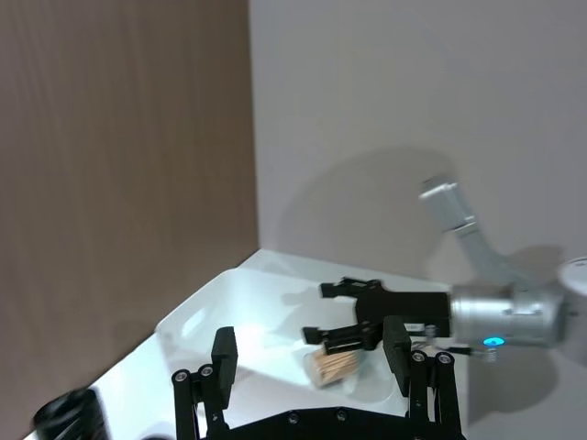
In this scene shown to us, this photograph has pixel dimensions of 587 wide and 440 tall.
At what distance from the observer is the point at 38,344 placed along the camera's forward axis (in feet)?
1.437

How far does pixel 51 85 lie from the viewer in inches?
16.19

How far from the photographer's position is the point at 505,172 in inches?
25.15

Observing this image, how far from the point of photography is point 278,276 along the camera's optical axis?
0.571 metres

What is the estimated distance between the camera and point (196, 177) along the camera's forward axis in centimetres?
66.4

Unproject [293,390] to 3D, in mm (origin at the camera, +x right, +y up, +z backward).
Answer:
(-2, -185, -377)

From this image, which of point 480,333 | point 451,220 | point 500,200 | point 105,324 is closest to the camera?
point 451,220

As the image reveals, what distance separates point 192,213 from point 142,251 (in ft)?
0.409

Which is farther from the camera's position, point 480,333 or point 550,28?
point 550,28

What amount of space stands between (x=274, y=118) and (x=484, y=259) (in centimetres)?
56.4

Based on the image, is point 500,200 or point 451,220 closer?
point 451,220

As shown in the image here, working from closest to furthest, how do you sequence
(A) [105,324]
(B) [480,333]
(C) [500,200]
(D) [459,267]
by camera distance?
(B) [480,333] → (A) [105,324] → (C) [500,200] → (D) [459,267]

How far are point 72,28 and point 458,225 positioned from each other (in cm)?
47.7

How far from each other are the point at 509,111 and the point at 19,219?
72.3cm

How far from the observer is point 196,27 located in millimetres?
600

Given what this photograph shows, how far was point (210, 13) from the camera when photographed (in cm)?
62.3

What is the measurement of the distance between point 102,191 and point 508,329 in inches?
19.94

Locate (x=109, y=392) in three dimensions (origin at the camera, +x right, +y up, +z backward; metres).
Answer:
(-0.261, -0.251, -0.505)

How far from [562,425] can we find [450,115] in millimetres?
659

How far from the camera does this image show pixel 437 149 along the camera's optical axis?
67.1 cm

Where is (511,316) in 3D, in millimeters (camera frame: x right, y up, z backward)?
(199, -94, -330)

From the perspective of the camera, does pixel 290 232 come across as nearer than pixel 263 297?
No

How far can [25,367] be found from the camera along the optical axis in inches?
16.84
